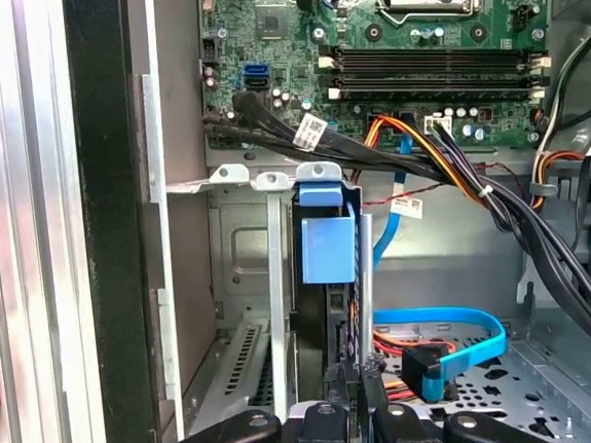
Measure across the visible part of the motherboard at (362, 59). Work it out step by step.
True size ≈ 23.5 cm
Edges: (201, 59), (549, 59)
Apparent size = 549 - 201 = 348 px
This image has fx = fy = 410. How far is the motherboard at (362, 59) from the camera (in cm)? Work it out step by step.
Distance from the camera = focal length × true size / apparent size = 410 × 23.5 / 348 = 27.7 cm
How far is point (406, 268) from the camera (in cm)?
32.7
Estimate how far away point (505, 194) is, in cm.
24.7
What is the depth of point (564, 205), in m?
0.262
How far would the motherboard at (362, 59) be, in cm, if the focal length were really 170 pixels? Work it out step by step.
Distance from the camera = focal length × true size / apparent size = 170 × 23.5 / 348 = 11.5 cm
